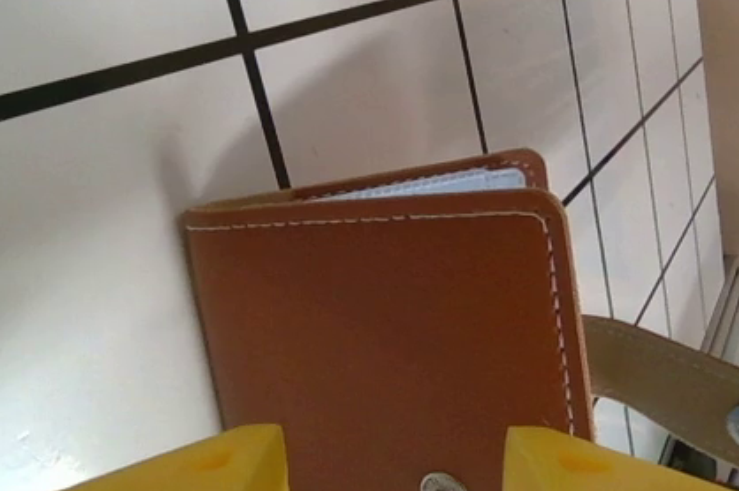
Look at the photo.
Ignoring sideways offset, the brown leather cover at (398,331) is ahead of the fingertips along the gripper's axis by 25 mm.
